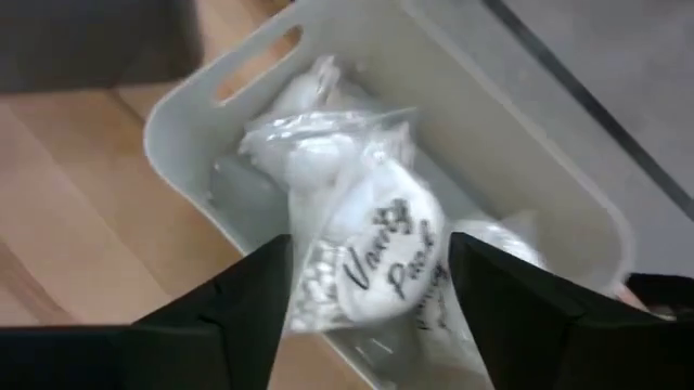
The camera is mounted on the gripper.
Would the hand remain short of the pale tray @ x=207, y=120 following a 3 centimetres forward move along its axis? Yep.
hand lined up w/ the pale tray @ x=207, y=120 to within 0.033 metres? Nope.
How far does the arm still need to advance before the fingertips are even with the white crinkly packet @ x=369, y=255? 1.5 inches in the pointing direction.
